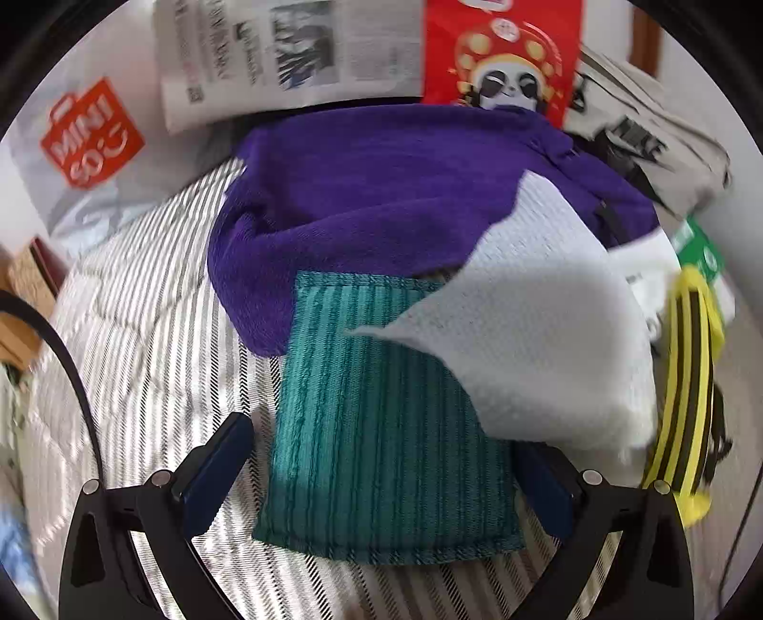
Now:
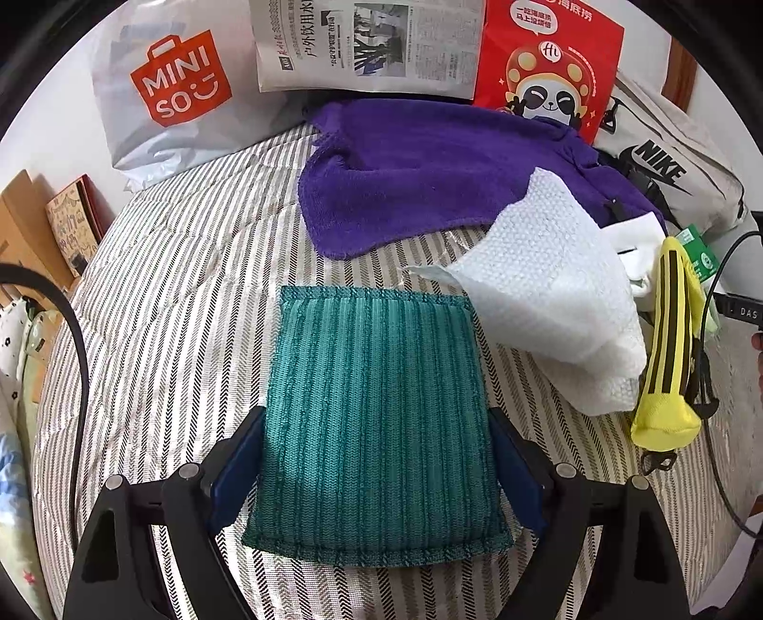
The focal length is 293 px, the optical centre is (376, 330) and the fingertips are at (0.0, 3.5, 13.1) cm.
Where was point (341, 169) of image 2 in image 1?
[251, 236]
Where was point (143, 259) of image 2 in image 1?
[81, 353]
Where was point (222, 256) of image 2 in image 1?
[147, 354]
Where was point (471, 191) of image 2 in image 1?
[430, 227]
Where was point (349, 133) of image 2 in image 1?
[277, 165]
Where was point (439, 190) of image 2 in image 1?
[388, 237]
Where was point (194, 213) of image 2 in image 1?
[120, 293]
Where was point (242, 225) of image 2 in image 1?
[165, 308]
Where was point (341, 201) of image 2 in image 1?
[263, 275]
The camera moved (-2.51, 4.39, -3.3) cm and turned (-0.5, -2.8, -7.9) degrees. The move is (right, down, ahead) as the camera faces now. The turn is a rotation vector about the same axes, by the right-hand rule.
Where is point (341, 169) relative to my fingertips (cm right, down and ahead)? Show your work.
Match in image 1: (251, 236)
Lens distortion: too large to triangulate
Depth by eye ≈ 15.4 cm
Right of the camera ≈ -2.1 cm
Down from the camera ≈ -9.5 cm
From the fingertips = (right, down, depth) − fingertips = (-2.1, -9.5, 15.4) − (0.0, 3.5, 13.1) = (-2.1, -13.0, 2.3) cm
Between the fingers? no
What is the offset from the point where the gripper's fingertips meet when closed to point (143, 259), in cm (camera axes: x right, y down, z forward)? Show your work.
Match in image 1: (81, 353)
Lens distortion: too large to triangulate
Depth by eye ≈ 17.2 cm
Right of the camera ≈ -18.4 cm
Down from the camera ≈ -5.6 cm
From the fingertips = (right, down, depth) − fingertips = (-18.4, -5.6, 17.2) − (0.0, 3.5, 13.1) = (-18.4, -9.1, 4.1) cm
Between the fingers? no
